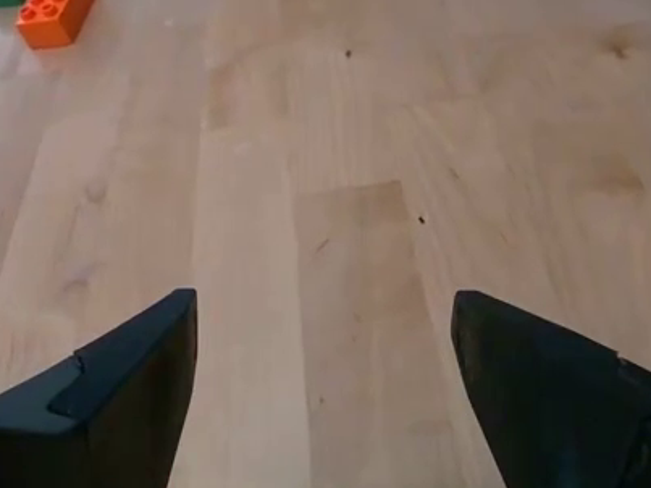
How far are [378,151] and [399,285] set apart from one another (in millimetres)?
70

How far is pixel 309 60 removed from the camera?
28.5 cm

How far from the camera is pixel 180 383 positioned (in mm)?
92

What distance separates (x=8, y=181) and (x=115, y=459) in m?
0.25

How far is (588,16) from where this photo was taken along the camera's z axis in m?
0.28

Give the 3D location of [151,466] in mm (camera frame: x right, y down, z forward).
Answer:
(-27, 34, 79)

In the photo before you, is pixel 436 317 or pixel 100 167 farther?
pixel 100 167

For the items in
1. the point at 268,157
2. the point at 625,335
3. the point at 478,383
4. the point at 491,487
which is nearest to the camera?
the point at 478,383

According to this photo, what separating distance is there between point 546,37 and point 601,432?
0.25 meters

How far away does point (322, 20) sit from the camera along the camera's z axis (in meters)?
0.30

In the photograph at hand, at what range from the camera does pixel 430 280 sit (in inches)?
8.11

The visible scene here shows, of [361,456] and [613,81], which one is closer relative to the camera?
[361,456]

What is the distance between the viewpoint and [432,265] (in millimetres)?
210

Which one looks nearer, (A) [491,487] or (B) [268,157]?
(A) [491,487]

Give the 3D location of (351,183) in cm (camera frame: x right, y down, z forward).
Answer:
(1.1, -2.7, 23.6)

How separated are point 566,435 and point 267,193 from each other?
0.595 feet

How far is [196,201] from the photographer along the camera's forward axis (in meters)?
0.24

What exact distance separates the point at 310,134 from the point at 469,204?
0.08m

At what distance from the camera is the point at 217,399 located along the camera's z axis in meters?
0.19

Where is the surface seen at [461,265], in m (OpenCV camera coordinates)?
(0.052, 0.008, 0.208)

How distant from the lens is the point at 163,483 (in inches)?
3.39

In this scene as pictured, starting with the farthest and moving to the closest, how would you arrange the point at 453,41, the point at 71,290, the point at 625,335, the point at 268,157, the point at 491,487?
the point at 453,41 → the point at 268,157 → the point at 71,290 → the point at 625,335 → the point at 491,487

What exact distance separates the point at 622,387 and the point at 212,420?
0.15 metres
